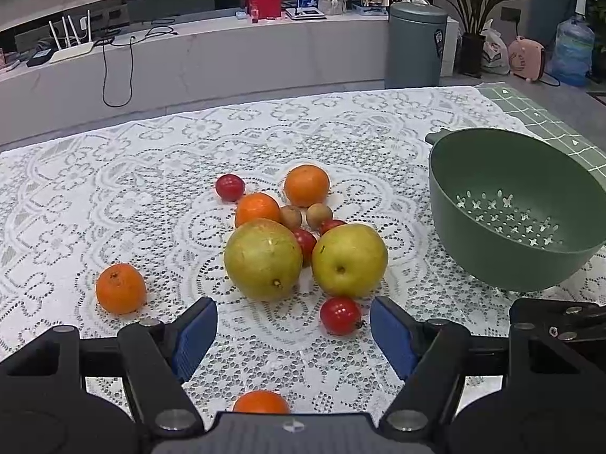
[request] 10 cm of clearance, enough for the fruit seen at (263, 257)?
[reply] Yes.
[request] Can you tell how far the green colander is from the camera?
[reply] 40.5 cm, roughly.
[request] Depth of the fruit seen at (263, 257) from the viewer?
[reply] The fruit seen at (263, 257) sits about 29.8 cm away.
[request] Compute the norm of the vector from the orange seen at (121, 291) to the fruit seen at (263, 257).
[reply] Roughly 12.4 cm.
